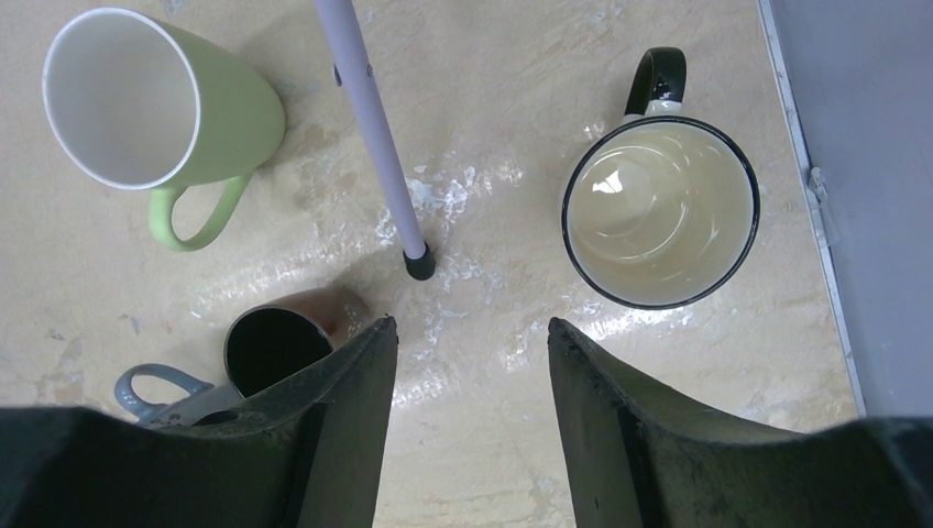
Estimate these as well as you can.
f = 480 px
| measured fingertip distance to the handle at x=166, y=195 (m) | 0.20 |
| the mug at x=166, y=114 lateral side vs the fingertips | left |
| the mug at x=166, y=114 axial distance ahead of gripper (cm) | 19 |
